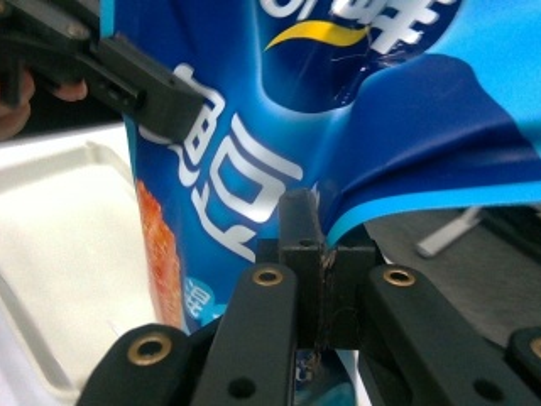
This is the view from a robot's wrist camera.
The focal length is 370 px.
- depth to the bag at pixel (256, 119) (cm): 11.0
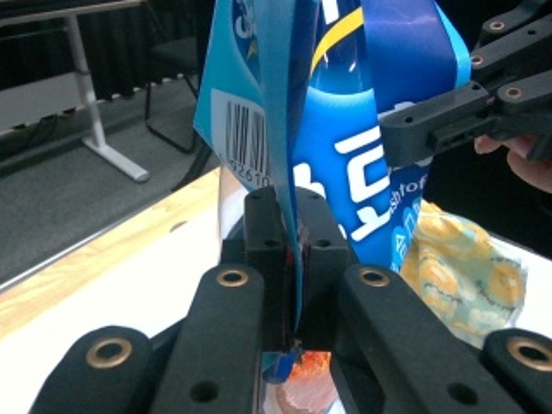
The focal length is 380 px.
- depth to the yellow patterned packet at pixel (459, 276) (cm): 43.7
